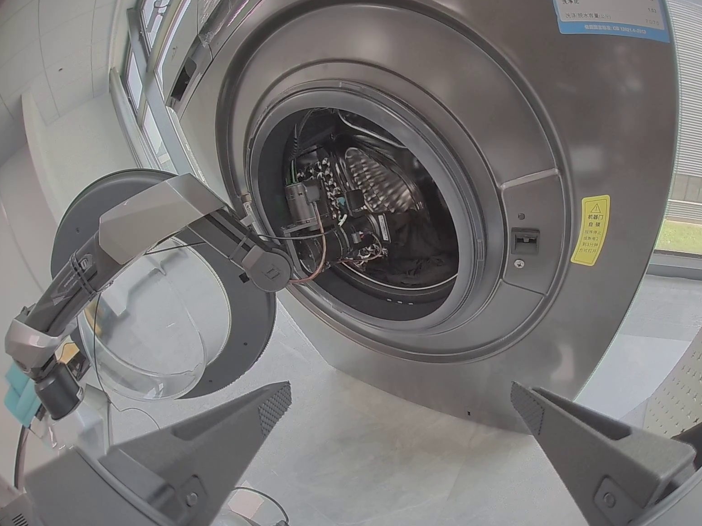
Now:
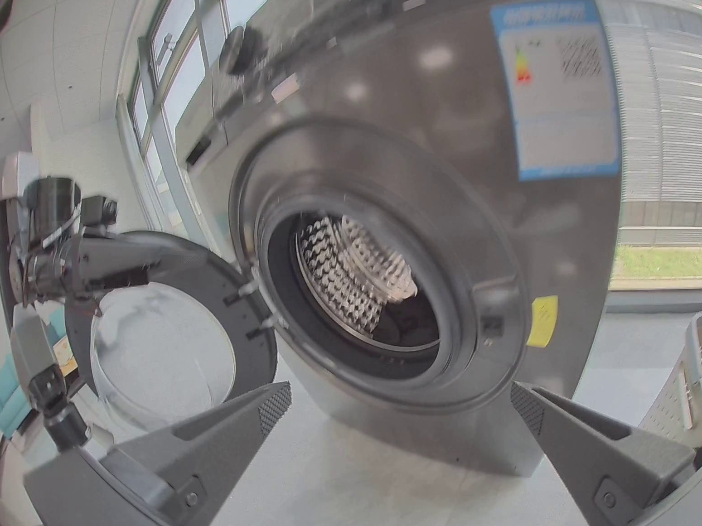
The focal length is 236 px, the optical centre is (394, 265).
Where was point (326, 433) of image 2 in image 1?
[332, 385]
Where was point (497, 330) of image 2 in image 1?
[531, 246]
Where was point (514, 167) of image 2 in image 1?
[552, 18]
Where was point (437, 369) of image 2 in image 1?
[453, 302]
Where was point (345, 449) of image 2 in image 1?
[351, 401]
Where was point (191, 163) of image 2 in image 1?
[177, 98]
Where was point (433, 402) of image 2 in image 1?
[446, 347]
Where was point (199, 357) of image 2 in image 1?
[190, 302]
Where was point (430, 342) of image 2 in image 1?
[444, 279]
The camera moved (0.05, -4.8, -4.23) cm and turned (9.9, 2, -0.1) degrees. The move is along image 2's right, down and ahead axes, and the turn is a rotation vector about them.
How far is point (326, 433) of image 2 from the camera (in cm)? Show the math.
In image 1: (332, 385)
Lens distortion: too large to triangulate
Depth by eye: about 59.8 cm
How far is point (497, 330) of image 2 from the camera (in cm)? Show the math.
In image 1: (531, 246)
Lens distortion: too large to triangulate
Depth by eye: about 21.5 cm
